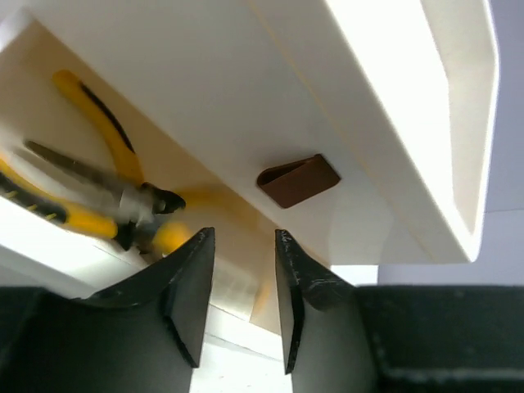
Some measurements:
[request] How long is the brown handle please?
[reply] 3 centimeters.
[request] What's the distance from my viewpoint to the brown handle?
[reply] 15 centimeters.
